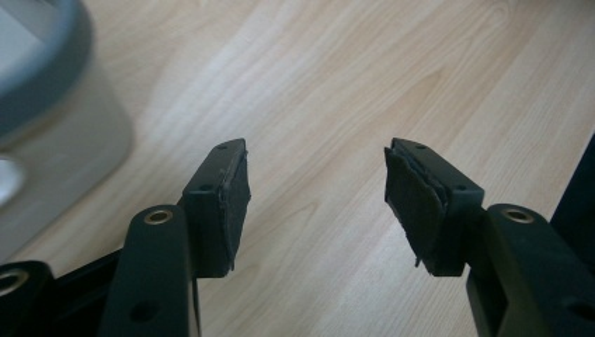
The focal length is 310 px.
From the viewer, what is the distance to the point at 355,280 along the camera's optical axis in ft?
0.56

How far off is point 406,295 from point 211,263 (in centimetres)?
13.3

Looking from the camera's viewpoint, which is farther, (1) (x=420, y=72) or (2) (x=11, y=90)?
(1) (x=420, y=72)

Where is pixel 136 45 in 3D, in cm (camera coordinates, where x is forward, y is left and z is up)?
(19.6, 10.4, 8.0)

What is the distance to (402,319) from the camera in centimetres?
16.8

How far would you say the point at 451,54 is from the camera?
0.24 meters

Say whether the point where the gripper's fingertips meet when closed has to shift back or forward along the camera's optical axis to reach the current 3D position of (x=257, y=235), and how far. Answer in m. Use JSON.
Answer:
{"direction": "forward", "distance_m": 0.058}

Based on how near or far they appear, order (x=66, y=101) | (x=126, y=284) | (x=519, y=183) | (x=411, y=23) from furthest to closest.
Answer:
(x=411, y=23) > (x=519, y=183) > (x=66, y=101) > (x=126, y=284)

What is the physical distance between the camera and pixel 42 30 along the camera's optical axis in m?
0.18

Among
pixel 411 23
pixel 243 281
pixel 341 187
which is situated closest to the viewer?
pixel 243 281

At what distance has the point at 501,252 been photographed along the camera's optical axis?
6.3cm

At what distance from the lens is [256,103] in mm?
197

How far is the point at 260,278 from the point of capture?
0.532ft

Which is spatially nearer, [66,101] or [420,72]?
[66,101]

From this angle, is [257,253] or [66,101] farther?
[257,253]

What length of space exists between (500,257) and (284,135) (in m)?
0.14

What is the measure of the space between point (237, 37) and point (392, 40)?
0.12 meters

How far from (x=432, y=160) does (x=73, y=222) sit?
172mm

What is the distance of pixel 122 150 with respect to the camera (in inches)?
6.44

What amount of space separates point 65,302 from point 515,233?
98 millimetres

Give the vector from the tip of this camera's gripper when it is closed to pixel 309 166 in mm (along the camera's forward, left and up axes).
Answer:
(77, 3, 3)

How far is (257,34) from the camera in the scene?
0.707 feet

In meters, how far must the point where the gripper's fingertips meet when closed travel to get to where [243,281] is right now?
0.09

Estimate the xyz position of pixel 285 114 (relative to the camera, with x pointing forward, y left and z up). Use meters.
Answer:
(0.198, 0.008, 0.035)

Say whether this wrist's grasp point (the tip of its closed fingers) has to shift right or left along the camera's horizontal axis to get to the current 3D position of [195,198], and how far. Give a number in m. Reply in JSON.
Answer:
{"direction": "left", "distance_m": 0.036}

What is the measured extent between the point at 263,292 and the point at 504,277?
0.407ft

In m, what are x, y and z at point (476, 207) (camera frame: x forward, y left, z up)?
(0.075, -0.045, -0.010)
